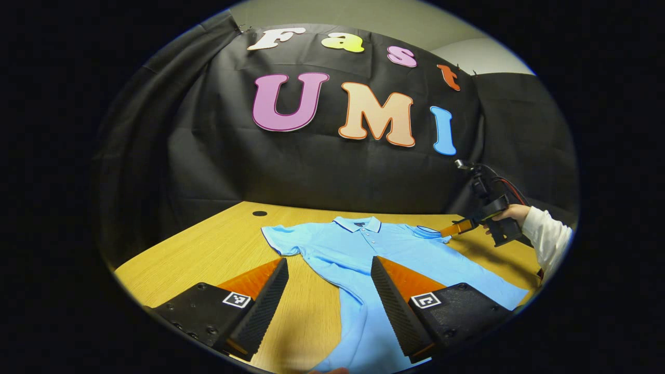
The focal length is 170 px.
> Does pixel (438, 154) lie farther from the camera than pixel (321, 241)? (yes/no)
Yes.
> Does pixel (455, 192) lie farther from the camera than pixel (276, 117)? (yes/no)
Yes.
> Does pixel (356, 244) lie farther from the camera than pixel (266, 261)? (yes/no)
Yes.
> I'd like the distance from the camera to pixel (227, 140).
About 0.553 m.
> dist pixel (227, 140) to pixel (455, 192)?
About 1.094 m.
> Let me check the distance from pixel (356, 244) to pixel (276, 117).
About 0.580 m.
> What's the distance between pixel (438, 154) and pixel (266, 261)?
About 0.798 m.
